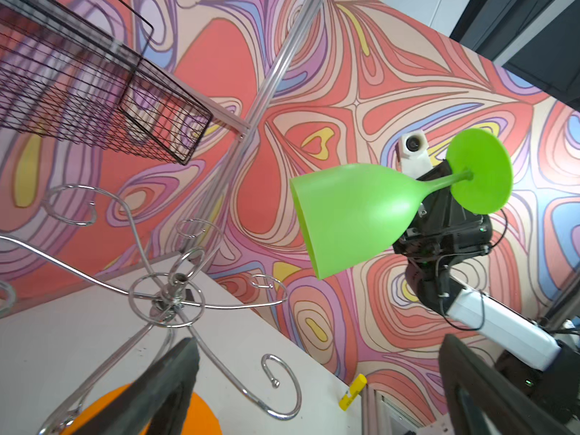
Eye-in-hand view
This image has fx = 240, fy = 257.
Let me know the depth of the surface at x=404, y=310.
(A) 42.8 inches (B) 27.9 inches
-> (B)
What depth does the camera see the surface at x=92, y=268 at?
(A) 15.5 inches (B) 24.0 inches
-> (B)
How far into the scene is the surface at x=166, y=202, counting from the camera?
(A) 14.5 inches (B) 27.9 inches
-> (B)
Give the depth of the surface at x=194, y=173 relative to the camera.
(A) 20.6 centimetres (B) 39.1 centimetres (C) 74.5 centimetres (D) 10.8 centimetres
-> (C)
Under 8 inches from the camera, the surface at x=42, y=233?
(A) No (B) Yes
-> (A)
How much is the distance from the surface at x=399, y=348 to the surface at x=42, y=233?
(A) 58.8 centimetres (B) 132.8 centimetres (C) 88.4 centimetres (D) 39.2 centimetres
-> (C)
